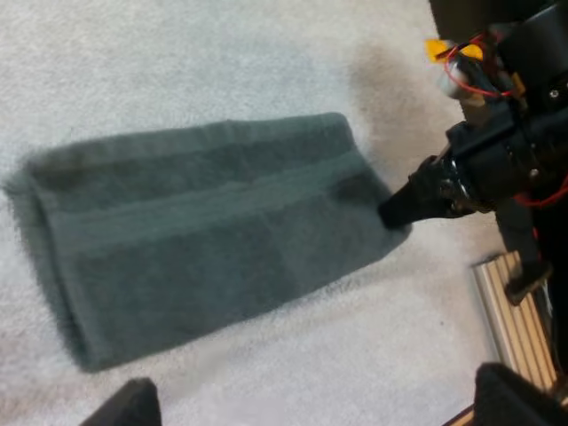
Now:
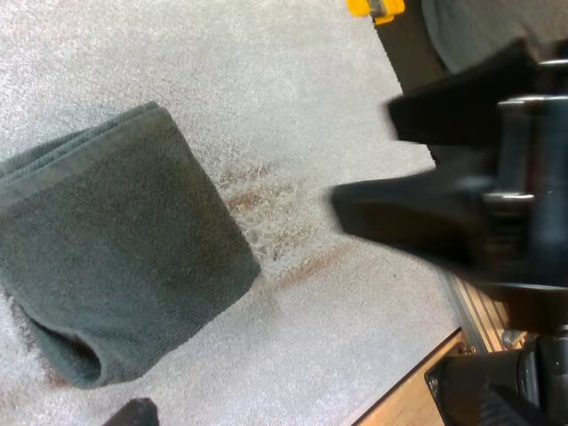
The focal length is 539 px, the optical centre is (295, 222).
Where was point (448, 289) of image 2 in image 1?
[494, 347]
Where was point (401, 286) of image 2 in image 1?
[447, 336]
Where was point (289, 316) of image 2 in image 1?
[332, 348]
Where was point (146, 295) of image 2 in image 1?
[201, 304]
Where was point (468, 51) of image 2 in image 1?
hidden
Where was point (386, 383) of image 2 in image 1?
out of view
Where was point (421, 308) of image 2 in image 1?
[464, 362]
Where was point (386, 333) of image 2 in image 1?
[426, 381]
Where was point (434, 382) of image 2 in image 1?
out of view
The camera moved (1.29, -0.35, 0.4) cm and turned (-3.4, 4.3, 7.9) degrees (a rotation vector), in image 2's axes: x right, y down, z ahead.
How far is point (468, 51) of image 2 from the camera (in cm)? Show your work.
Same point in image 1: hidden, so can't triangulate
Depth by eye: about 88.6 cm
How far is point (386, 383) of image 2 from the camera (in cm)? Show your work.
Same point in image 1: out of view, so can't triangulate
Depth by eye: about 47.9 cm
